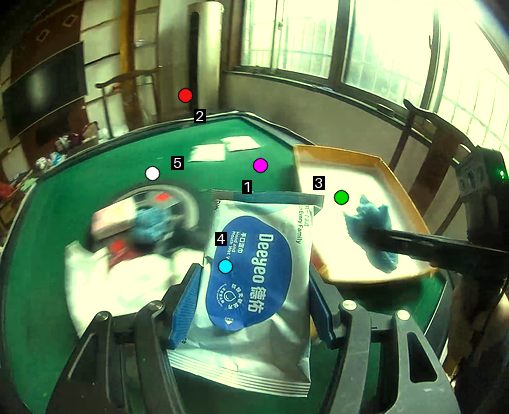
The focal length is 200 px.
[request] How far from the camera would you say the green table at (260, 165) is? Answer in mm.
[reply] ~420 millimeters
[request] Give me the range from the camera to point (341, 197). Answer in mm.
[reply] ~336 millimeters
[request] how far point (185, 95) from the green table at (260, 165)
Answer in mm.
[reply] ~2011 millimeters
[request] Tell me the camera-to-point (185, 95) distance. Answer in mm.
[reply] ~1811 millimeters
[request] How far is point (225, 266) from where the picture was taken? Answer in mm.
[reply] ~109 millimeters
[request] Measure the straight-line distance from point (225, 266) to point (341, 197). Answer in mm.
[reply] ~297 millimeters
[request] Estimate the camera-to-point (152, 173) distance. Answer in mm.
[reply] ~382 millimeters
